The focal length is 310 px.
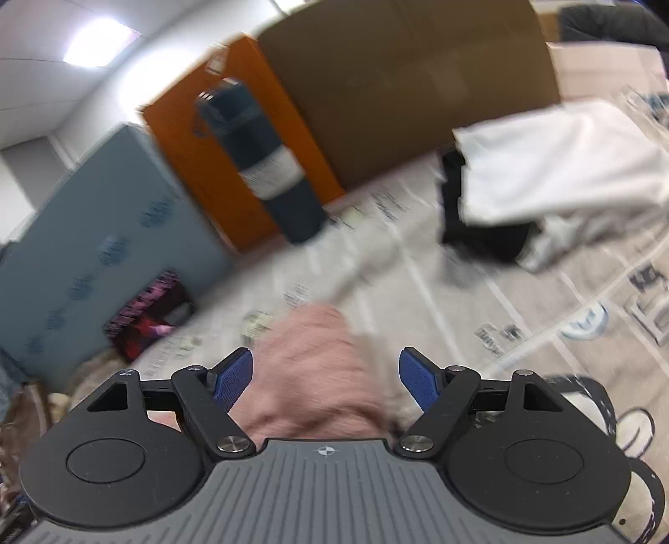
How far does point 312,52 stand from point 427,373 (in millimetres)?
415

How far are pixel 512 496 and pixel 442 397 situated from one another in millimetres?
38

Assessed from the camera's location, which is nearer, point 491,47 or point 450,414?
point 450,414

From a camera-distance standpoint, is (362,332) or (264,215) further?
(264,215)

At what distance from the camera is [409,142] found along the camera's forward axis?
1.350ft

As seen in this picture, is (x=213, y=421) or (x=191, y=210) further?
(x=191, y=210)

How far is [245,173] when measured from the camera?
1.151 feet

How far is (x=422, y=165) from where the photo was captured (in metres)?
0.388

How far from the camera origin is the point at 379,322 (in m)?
0.222

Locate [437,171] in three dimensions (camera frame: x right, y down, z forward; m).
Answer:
(0.141, -0.133, 0.355)

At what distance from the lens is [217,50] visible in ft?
0.999

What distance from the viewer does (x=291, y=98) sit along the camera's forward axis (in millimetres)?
378

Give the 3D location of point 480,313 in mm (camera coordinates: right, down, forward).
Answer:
(100, 23, 183)

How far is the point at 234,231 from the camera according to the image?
45.5cm

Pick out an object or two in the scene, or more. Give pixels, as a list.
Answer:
- pink sweater (310, 368)

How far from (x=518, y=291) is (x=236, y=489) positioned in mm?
198

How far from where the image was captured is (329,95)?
375 mm

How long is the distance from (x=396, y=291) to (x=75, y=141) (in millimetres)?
4408
